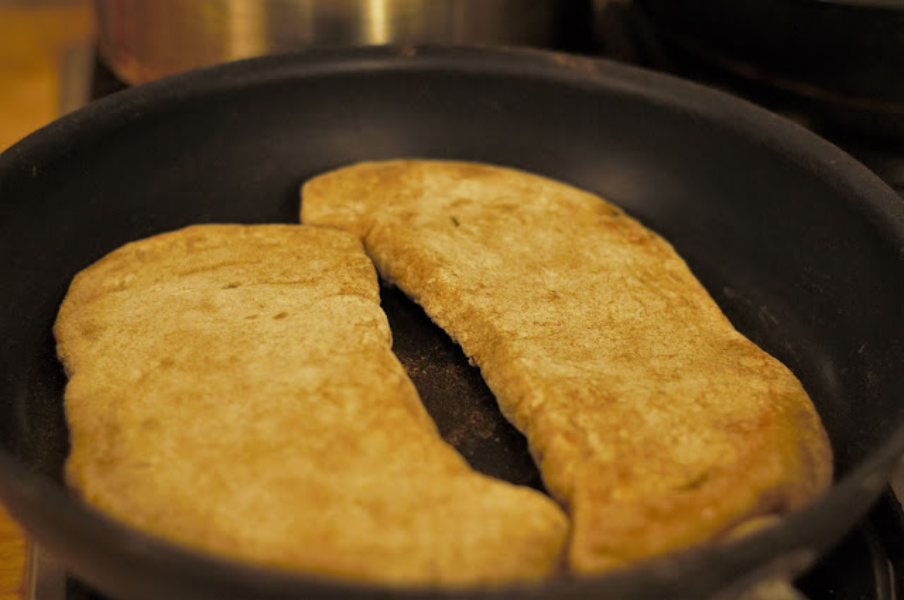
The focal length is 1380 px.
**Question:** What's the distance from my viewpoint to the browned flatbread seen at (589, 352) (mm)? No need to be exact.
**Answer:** 385

